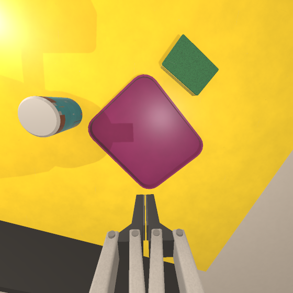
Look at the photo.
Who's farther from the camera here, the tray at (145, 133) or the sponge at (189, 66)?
The tray is farther.
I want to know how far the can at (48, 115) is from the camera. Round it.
26 centimeters from the camera.
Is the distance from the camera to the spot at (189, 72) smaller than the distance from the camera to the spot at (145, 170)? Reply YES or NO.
YES
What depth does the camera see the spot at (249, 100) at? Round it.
Around 36 centimeters.
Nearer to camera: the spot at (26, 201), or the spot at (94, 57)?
Looks like the spot at (94, 57).
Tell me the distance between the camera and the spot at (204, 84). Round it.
That's 32 centimeters.
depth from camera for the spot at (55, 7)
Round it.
About 30 centimeters from the camera.
